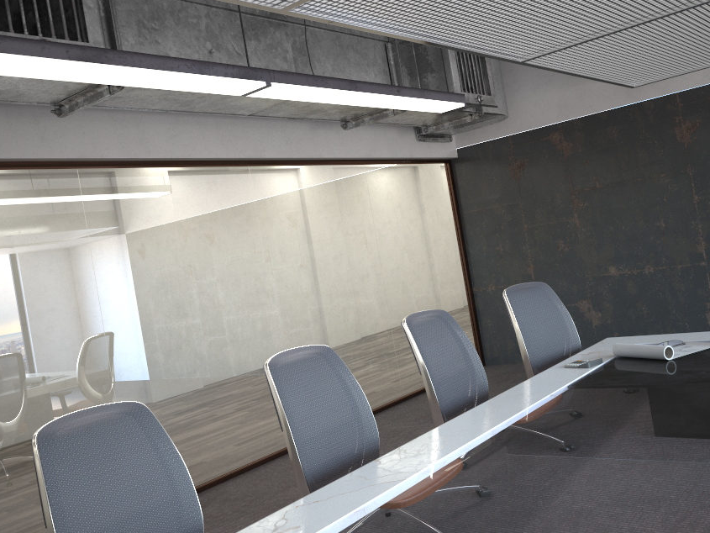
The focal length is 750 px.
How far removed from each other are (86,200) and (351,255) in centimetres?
273

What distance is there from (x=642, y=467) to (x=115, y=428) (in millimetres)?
1624

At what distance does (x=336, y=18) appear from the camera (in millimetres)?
2493

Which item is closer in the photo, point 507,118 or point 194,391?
point 194,391

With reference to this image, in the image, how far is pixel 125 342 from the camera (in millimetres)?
5171

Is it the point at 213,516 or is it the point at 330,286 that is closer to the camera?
the point at 213,516

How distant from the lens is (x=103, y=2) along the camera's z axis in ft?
13.3

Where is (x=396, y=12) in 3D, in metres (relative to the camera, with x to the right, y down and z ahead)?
(0.14, -0.88, 2.56)

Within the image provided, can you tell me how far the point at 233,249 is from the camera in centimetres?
600

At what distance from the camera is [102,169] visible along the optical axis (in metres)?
5.19

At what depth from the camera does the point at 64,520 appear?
7.06 feet

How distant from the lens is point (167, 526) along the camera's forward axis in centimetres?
238

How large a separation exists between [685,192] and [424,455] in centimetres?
540

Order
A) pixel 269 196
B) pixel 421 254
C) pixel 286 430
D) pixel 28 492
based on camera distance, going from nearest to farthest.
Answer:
pixel 286 430 → pixel 28 492 → pixel 269 196 → pixel 421 254

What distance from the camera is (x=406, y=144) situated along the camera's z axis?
7.82 meters

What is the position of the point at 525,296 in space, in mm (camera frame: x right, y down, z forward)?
(1042, 182, 4530)

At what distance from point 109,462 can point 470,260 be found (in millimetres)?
6698

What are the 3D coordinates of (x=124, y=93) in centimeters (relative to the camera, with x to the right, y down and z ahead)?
(-136, -102, 441)

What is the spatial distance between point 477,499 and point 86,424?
1221 millimetres

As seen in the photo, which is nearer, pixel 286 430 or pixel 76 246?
pixel 286 430

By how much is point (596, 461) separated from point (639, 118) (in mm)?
5704

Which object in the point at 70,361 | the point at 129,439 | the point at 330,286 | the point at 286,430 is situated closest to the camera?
the point at 129,439

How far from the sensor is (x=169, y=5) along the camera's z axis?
14.6 feet
